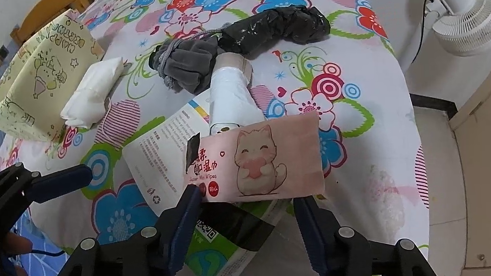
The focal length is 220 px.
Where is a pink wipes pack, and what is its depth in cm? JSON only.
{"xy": [270, 159], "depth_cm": 10.0}
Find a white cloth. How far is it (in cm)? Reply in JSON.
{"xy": [84, 109], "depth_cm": 17.3}
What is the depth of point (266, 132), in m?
0.106
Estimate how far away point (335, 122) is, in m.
0.155
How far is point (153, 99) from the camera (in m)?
0.193
